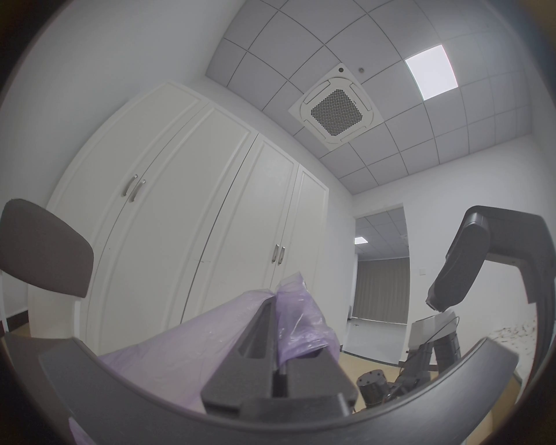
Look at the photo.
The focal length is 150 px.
### The spot at (x=358, y=312) — depth?
Approx. 5.58 m.

### Could you estimate how far the spot at (x=337, y=236) is from the camera?
Approx. 2.30 m.

### Determine the distance from the spot at (x=312, y=102) to the spot at (x=340, y=156).
Approx. 1.00 m.

### What's the depth of the spot at (x=340, y=156) in this frame?
Approx. 2.23 m.

### Let me know the depth of the spot at (x=325, y=204).
Approx. 1.25 m.

### Give me the range from the camera to the spot at (x=308, y=115).
Approx. 1.70 m.

